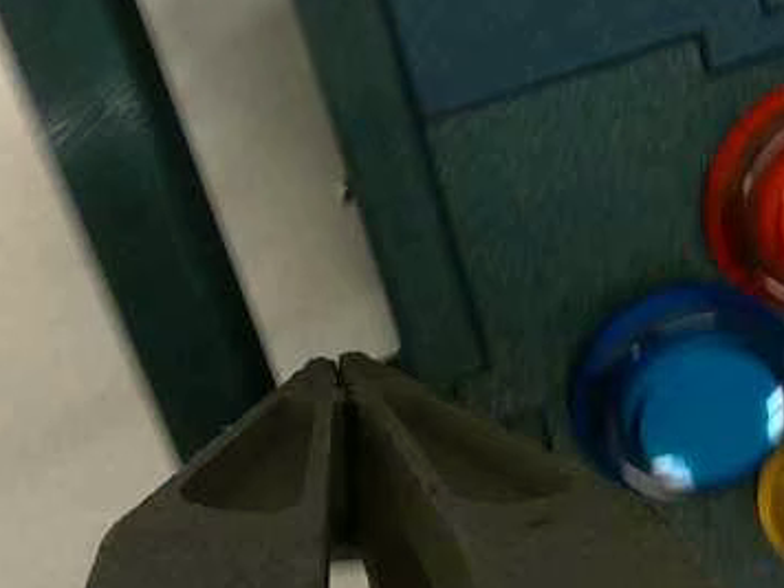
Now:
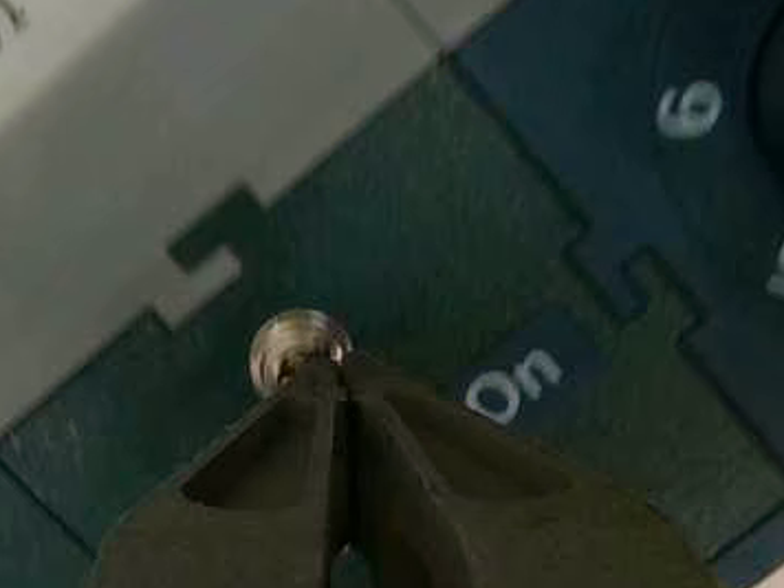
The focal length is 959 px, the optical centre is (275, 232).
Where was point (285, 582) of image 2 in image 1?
on the gripper
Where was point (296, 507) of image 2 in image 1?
on the gripper
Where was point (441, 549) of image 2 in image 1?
on the gripper
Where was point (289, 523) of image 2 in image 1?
on the gripper
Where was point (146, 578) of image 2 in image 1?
on the gripper
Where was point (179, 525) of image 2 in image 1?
on the gripper
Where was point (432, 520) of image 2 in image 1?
on the gripper
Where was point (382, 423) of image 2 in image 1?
on the gripper
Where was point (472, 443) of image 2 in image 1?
on the gripper
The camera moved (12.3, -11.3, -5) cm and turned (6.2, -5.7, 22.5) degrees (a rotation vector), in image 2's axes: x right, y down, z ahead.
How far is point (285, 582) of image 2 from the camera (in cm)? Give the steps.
Same point in image 1: it moves with the camera, so can't triangulate
Depth ≈ 7.5 cm
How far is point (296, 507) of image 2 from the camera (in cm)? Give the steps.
Same point in image 1: it moves with the camera, so can't triangulate
Depth ≈ 8.9 cm
